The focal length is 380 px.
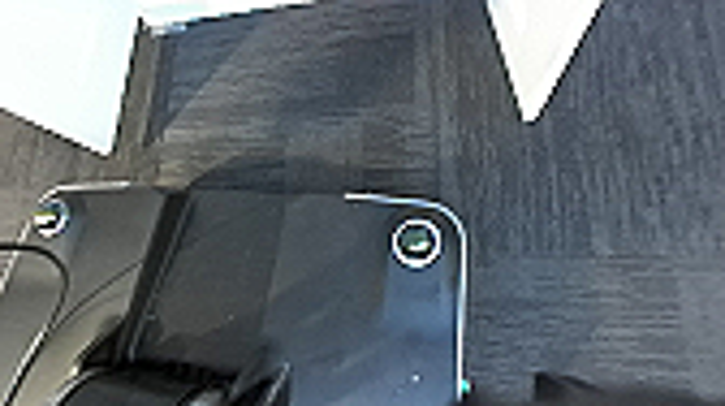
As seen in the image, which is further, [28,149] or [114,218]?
[28,149]

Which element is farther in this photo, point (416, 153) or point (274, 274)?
point (416, 153)

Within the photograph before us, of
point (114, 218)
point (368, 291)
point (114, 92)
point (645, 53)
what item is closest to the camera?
point (368, 291)

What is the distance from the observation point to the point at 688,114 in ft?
2.22

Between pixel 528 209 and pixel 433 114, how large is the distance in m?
0.26

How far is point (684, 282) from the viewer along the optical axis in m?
0.62

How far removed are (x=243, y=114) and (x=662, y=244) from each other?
0.86 meters

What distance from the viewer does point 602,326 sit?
2.056 feet

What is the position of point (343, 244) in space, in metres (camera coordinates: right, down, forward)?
(-0.011, 0.047, 0.472)

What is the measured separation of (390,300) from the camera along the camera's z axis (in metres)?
0.44

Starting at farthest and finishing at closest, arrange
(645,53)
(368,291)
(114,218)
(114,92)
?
(114,92) → (645,53) → (114,218) → (368,291)

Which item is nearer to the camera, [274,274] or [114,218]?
[274,274]

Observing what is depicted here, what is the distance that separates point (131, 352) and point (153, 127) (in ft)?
1.96

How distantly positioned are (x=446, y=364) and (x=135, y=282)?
1.361 feet

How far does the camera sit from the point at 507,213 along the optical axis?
700 millimetres

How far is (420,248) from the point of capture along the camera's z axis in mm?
434

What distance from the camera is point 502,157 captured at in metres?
0.73

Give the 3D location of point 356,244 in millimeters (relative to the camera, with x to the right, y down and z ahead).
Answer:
(5, 47, 469)

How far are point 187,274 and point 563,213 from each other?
2.098ft

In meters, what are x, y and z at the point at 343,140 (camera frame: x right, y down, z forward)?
(-0.019, -0.141, 0.806)

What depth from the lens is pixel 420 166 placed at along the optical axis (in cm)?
75.8

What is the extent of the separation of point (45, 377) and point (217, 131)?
1.836 ft

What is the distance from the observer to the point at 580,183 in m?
0.69
